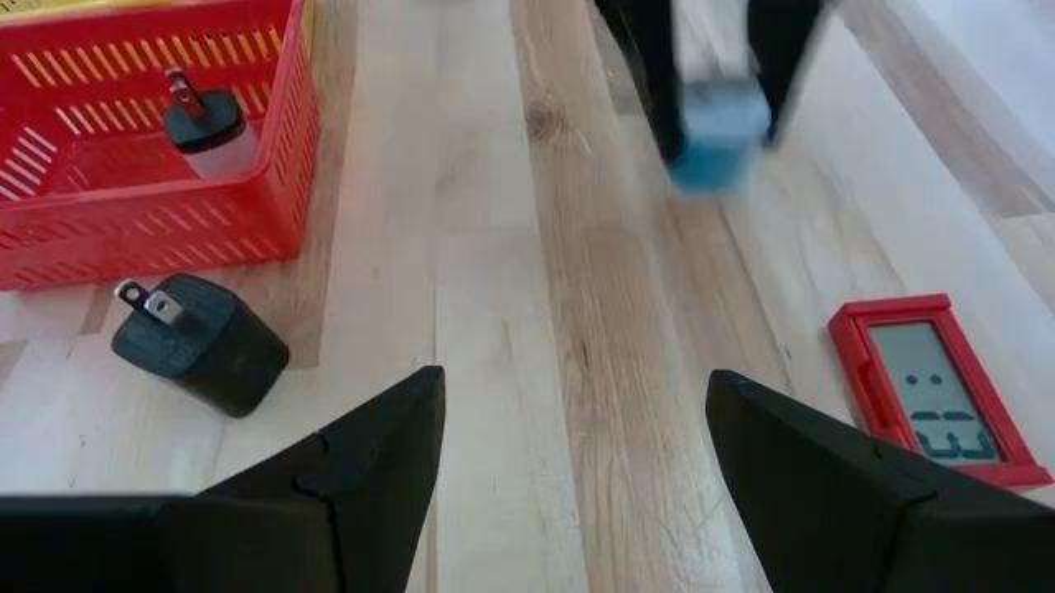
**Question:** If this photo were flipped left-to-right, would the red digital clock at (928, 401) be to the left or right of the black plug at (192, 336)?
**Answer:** left

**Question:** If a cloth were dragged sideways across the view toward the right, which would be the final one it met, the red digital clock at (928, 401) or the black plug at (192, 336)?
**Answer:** the red digital clock

